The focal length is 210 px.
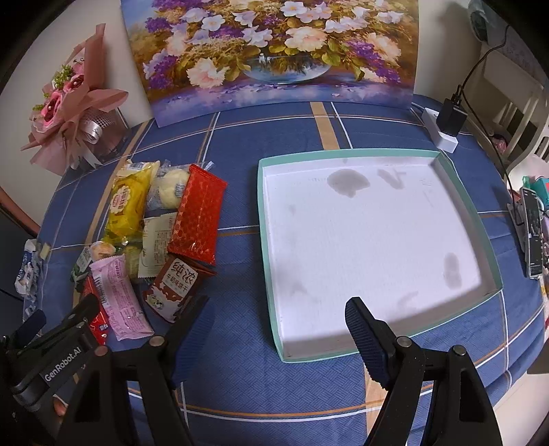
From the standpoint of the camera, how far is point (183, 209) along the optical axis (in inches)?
8.40

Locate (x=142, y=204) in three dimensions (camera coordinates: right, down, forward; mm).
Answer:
(-176, -47, 232)

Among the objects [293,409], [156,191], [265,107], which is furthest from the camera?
[265,107]

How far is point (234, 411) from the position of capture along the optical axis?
158 millimetres

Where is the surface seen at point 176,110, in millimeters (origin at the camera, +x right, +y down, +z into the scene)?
(-221, -287, 359)

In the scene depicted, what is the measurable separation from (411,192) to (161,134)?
0.488m

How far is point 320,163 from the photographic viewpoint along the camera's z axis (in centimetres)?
26.3

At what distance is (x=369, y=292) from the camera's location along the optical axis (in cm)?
19.7

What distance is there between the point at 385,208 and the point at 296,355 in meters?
0.198

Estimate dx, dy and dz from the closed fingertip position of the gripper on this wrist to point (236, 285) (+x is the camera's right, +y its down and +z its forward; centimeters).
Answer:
(-4.4, 1.1, 8.7)

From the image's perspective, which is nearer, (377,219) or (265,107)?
(377,219)

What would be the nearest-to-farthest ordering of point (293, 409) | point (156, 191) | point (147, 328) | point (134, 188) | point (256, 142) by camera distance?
point (293, 409)
point (147, 328)
point (134, 188)
point (156, 191)
point (256, 142)

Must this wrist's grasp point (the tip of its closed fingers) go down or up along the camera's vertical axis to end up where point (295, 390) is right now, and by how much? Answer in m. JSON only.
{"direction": "down", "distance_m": 0.107}

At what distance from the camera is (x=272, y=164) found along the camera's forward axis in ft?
0.843

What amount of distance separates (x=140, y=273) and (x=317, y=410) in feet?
0.799

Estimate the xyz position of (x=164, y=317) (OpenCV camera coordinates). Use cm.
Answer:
(-11.7, 8.0, 18.7)

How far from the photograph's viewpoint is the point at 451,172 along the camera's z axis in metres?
0.227

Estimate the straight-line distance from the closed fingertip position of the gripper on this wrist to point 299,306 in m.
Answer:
0.078

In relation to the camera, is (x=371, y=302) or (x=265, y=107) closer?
(x=371, y=302)

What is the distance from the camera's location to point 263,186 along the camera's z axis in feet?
0.817

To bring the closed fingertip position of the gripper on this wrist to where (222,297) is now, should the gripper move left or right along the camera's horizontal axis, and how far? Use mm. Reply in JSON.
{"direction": "left", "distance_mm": 60}

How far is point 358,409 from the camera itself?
0.482 ft

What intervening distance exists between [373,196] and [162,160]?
0.356 meters

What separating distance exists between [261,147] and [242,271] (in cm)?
19.8

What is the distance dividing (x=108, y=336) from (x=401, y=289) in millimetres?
371

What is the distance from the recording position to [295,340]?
0.610 feet

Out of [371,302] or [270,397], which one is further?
[371,302]
